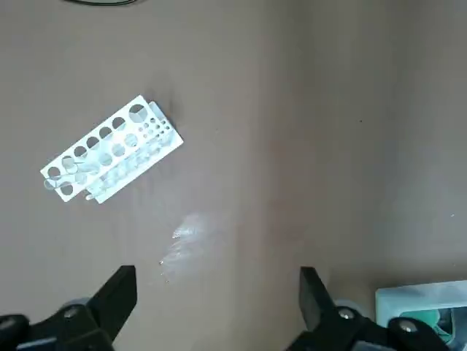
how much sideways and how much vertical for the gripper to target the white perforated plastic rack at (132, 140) Left by 0.171 meters, up by 0.075 meters
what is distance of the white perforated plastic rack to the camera 0.480 meters
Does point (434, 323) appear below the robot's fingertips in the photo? Yes
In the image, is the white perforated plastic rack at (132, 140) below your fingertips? No
